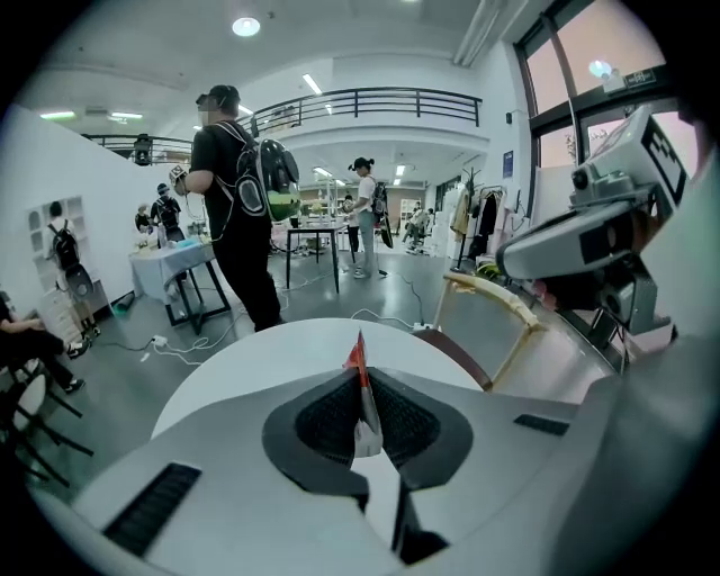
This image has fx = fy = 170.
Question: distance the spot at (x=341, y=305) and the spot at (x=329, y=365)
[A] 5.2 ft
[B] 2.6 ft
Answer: A

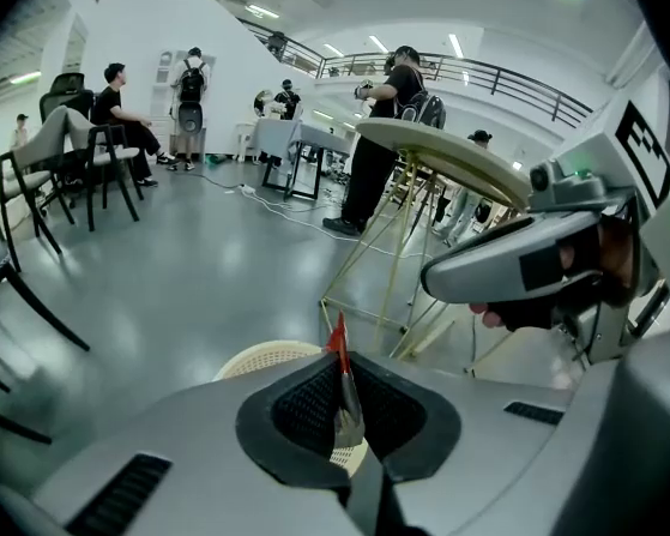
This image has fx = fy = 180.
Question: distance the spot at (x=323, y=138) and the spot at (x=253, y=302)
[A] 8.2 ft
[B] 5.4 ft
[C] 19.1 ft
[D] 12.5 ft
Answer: B

